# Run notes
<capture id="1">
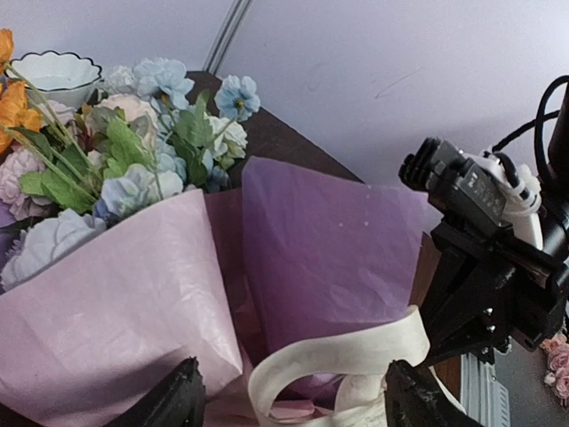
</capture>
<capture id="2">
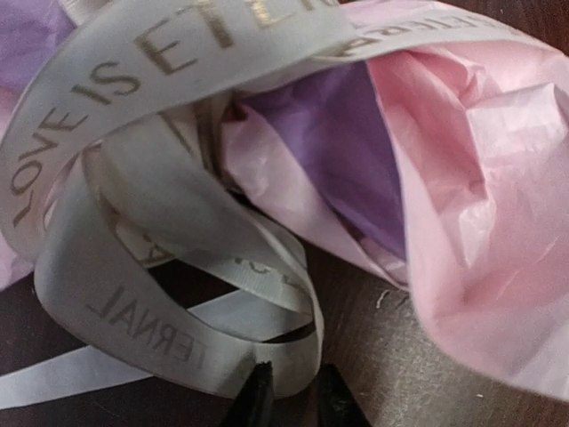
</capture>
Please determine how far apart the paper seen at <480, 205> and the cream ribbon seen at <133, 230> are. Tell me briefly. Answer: Estimated: 8.1 centimeters.
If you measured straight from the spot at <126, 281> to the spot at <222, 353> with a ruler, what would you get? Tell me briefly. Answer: Just about 4.8 centimeters.
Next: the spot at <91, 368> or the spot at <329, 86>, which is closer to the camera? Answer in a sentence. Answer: The spot at <329, 86> is nearer the lens.
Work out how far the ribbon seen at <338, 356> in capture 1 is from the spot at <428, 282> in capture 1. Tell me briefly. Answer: Best guess: 38.6 centimeters.
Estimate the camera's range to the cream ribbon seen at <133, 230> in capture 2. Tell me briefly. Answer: Around 6.4 centimeters.
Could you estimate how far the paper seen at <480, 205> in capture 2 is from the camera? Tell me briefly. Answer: About 5.9 centimeters.
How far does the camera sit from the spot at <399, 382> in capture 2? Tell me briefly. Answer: Roughly 10.6 centimeters from the viewpoint.
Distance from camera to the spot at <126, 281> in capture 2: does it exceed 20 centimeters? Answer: no
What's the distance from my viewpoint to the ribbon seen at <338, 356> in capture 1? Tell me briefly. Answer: Roughly 11.1 centimeters from the viewpoint.
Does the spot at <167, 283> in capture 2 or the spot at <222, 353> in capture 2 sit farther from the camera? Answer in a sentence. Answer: The spot at <167, 283> in capture 2 is farther.
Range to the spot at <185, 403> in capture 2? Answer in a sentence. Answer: Its depth is about 11.4 centimeters.
